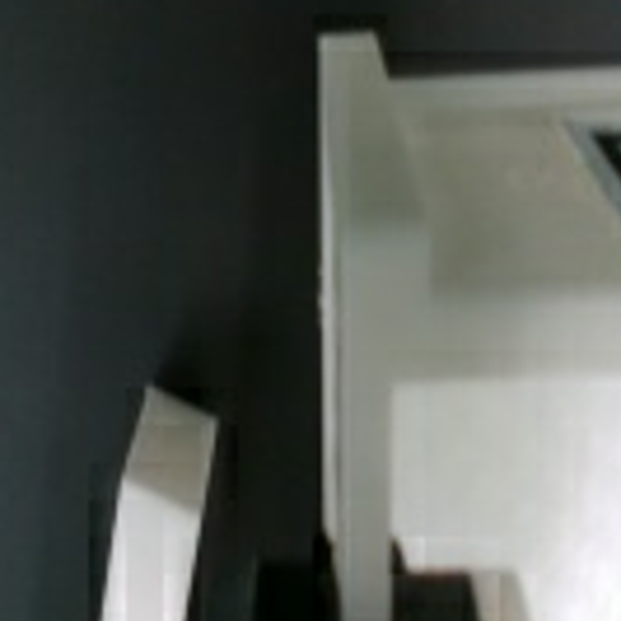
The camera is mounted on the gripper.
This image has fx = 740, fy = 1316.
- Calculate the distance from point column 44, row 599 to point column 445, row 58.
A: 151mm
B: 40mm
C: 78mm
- A
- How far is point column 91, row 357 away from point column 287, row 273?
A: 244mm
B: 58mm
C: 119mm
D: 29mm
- B
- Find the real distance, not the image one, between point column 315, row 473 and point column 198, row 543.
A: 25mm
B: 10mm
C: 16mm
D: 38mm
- D
